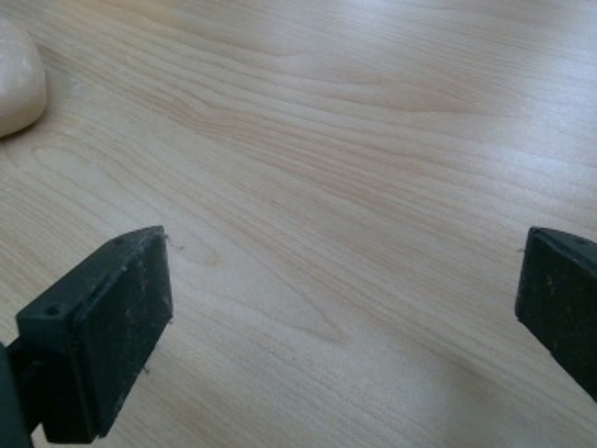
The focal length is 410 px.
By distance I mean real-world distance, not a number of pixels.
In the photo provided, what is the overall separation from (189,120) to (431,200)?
11.2 cm

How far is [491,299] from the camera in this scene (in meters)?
0.124

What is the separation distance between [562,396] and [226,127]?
6.12 inches

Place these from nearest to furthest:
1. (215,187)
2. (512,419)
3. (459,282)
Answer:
(512,419)
(459,282)
(215,187)

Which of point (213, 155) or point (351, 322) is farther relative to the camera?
point (213, 155)

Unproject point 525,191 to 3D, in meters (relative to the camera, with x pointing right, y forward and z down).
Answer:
(0.086, 0.151, -0.012)

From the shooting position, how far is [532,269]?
0.279 feet

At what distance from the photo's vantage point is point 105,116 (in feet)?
0.623

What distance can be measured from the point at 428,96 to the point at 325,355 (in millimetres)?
136

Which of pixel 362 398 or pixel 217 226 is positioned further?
pixel 217 226

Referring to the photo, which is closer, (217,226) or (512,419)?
(512,419)

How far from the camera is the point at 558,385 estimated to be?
0.351 ft

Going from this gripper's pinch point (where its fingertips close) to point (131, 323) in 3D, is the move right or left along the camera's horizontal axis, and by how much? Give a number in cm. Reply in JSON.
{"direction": "left", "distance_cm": 4.4}

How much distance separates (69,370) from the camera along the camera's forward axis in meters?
0.061

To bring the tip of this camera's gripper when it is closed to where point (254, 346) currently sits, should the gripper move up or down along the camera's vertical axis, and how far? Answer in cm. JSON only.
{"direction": "down", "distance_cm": 2.9}

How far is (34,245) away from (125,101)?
0.282 ft

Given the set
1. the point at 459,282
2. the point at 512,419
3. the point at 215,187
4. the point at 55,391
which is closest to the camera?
the point at 55,391

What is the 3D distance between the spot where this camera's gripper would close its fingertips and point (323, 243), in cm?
2.8

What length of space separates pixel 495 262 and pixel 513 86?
4.29 inches

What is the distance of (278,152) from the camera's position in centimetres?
17.0

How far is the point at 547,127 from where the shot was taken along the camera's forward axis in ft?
0.570

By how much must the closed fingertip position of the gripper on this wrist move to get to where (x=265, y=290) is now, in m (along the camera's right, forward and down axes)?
(-0.023, 0.017, 0.015)

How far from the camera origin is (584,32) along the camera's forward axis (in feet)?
0.740

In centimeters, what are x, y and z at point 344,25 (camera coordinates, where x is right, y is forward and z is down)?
(2.7, 24.1, -11.9)

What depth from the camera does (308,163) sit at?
165mm

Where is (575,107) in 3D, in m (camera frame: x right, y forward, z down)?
(0.128, 0.182, -0.054)

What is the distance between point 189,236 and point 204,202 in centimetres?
1.6
